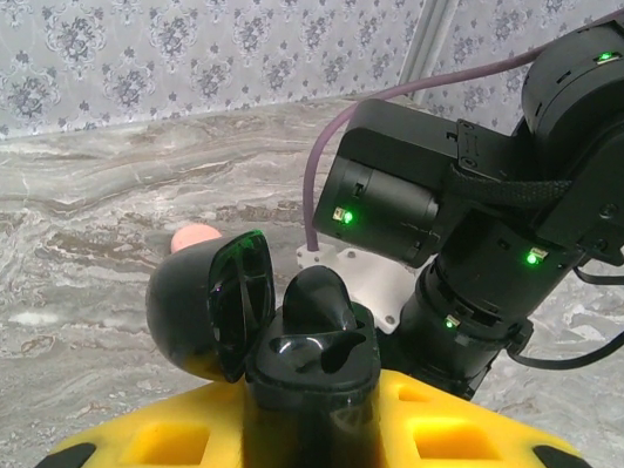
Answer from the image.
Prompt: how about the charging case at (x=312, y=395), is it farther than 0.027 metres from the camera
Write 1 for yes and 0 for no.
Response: 1

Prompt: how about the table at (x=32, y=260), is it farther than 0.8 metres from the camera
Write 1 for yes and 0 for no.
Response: 0

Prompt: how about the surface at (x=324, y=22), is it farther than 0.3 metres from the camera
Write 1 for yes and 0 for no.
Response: 1

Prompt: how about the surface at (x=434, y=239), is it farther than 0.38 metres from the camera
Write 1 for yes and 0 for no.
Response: 0

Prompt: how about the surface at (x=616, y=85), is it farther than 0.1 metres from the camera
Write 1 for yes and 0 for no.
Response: 1

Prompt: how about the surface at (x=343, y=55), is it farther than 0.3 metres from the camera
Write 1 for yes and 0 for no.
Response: 1

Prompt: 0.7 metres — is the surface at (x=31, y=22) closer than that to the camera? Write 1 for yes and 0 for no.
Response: 1

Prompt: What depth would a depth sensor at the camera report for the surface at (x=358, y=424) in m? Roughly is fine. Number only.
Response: 0.06

